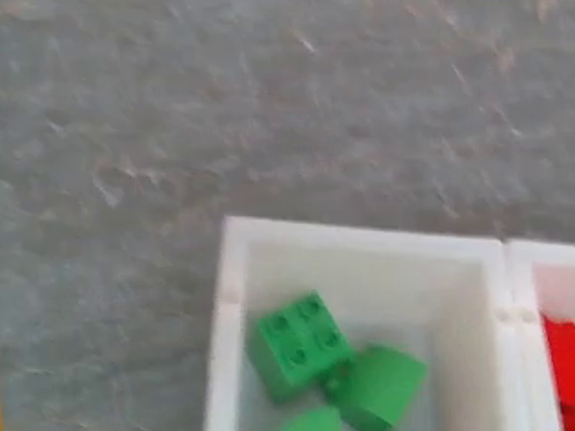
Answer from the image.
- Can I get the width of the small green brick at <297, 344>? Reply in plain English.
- The small green brick at <297, 344> has a width of 4.2 cm.
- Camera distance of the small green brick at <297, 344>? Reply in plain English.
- The small green brick at <297, 344> has a depth from the camera of 30.6 cm.
